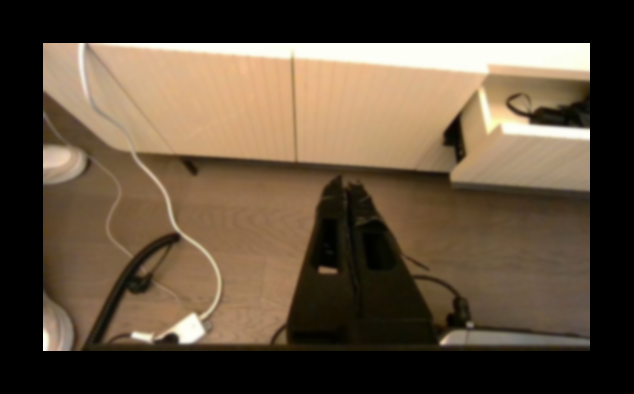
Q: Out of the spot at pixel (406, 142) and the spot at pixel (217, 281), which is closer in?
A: the spot at pixel (406, 142)
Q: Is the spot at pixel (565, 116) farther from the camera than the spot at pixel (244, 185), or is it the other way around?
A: the spot at pixel (244, 185)
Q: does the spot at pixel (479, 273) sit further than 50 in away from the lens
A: no
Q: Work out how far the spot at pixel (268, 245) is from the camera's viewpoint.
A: 30.3 in
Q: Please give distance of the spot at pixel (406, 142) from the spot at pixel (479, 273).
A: 17.0 in
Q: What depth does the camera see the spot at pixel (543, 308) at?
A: 28.4 in
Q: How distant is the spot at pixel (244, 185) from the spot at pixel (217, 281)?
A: 11.1 in
